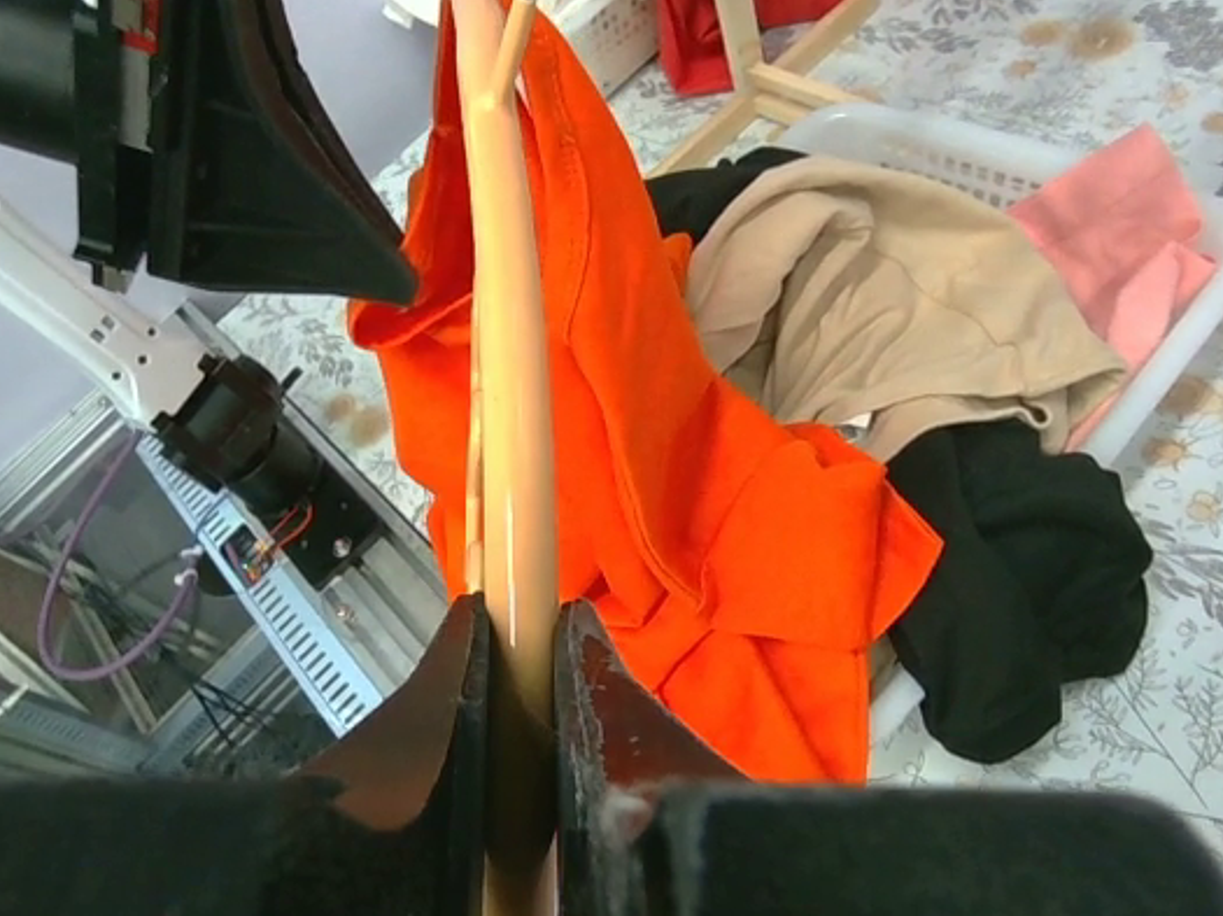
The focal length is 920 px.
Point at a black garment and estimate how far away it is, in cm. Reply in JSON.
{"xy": [1030, 604], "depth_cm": 37.4}
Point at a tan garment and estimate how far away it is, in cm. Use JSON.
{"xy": [856, 290], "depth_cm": 46.5}
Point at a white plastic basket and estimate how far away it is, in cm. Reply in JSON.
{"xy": [995, 166], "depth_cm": 51.3}
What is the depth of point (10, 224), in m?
0.501
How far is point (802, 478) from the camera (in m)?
0.383
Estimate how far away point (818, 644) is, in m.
0.377
